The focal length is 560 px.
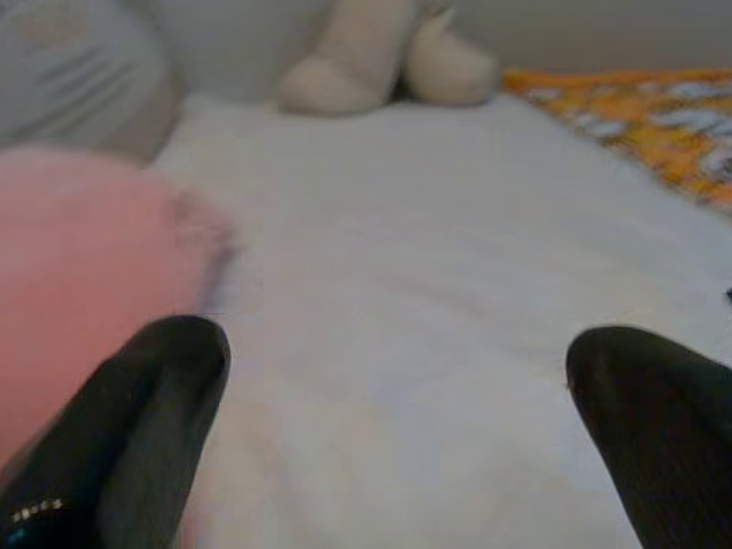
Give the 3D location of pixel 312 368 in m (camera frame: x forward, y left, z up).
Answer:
(0.461, 0.045, -0.079)

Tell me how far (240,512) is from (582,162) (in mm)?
777

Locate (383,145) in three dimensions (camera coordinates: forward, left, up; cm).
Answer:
(97.0, -3.1, 22.1)

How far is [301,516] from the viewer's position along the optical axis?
35.1cm

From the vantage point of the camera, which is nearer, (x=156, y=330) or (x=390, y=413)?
(x=156, y=330)

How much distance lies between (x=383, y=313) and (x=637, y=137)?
0.718 meters

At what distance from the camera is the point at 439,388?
0.445 meters

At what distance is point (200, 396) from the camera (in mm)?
89

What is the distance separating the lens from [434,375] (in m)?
0.456

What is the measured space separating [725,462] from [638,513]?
0.020 metres

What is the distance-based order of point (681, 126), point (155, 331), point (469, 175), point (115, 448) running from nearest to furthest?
point (115, 448) < point (155, 331) < point (469, 175) < point (681, 126)

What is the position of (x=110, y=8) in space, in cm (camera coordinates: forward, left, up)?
(92.8, 42.3, 44.0)

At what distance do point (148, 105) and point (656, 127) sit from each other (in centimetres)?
91.7

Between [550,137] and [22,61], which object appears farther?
[550,137]

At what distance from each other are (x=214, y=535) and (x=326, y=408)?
12.1 centimetres

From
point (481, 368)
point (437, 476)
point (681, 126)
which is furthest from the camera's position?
point (681, 126)

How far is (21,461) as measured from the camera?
60 mm

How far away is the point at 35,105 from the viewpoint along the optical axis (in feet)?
2.119

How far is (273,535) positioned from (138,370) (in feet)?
1.004

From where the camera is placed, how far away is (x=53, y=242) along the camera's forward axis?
1.265ft

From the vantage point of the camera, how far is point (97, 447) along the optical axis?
61mm

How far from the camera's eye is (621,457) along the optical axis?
86mm

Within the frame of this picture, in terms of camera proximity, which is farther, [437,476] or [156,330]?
[437,476]
